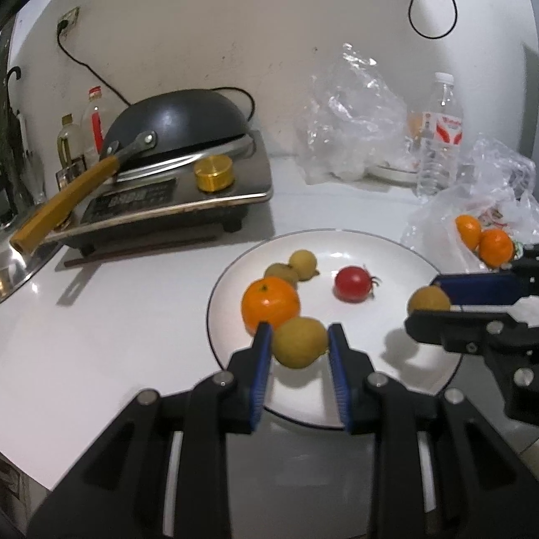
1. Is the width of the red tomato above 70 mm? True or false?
false
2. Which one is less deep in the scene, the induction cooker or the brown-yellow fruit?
the brown-yellow fruit
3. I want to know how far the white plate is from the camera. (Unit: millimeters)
217 mm
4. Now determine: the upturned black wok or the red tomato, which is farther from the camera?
the upturned black wok
